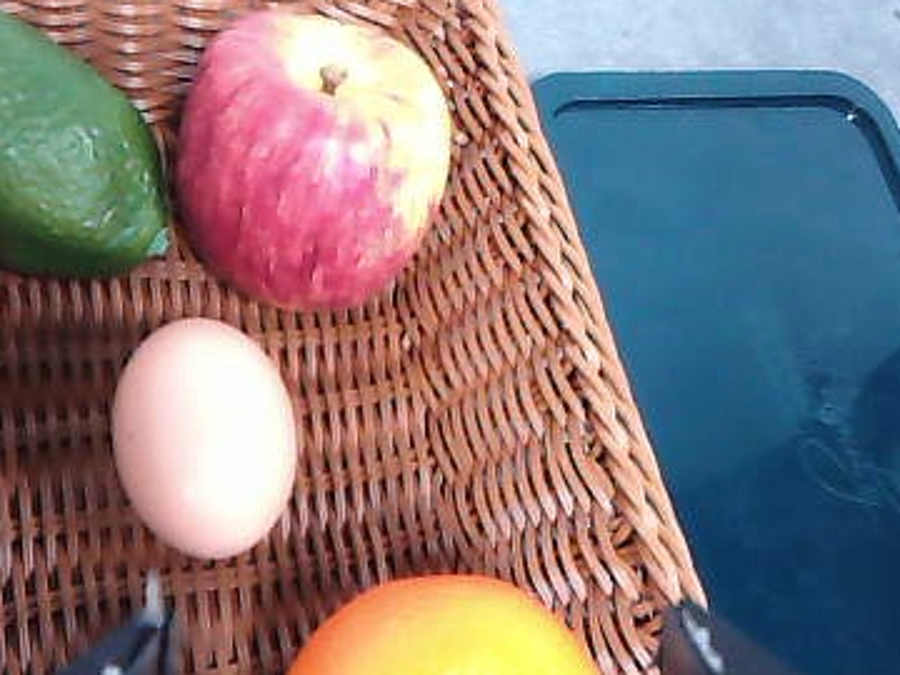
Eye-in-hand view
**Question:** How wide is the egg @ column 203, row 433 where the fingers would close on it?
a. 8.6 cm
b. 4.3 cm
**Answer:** b.

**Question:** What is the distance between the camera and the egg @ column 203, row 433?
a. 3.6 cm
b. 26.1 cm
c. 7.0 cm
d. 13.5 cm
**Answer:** b.

